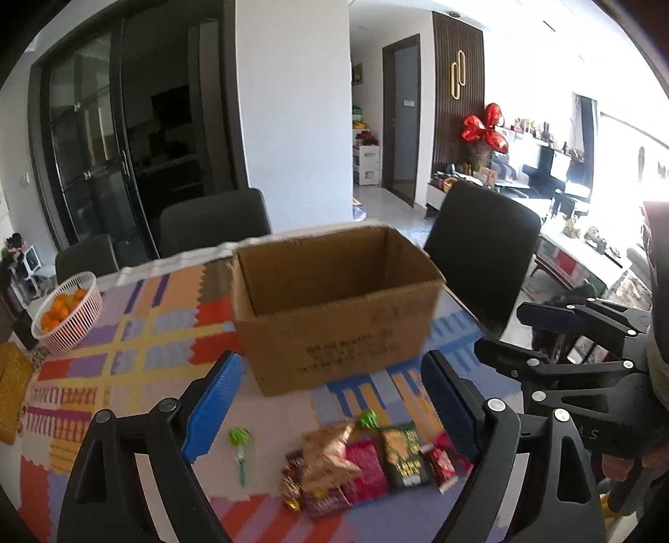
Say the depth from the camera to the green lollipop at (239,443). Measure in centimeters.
approximately 25.2 cm
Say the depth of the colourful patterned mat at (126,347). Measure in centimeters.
approximately 37.8 cm
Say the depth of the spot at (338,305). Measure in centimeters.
approximately 24.5 cm
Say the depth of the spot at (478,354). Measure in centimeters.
approximately 14.0 cm
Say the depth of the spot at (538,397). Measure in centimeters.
approximately 7.5 cm
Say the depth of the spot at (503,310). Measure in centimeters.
approximately 66.8 cm
